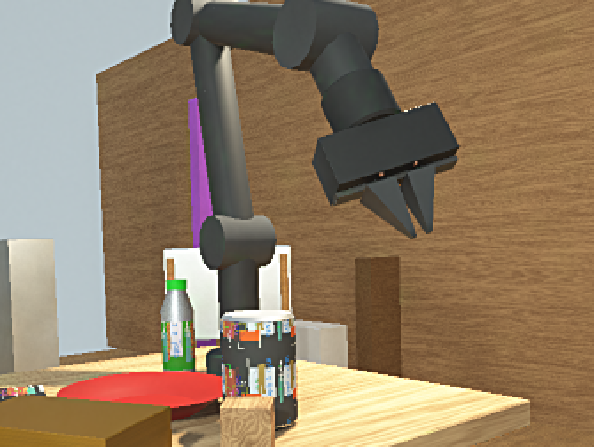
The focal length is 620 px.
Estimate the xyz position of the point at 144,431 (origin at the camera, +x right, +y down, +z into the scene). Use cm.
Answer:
(-11.4, 15.7, 44.3)

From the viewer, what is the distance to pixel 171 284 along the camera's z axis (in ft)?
2.683

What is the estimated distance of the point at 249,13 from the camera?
30.05 inches

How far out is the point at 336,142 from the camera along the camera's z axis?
598 mm

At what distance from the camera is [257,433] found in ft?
1.630

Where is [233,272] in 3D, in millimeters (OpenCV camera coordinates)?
(-86, 65, 824)

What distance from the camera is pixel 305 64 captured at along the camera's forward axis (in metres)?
0.649

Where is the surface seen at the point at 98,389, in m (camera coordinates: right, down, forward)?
(-0.233, 0.195, 0.691)

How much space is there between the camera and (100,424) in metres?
0.428

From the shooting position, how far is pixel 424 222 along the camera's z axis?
1.946ft

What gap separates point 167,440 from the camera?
477 mm

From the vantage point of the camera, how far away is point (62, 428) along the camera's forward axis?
418 millimetres
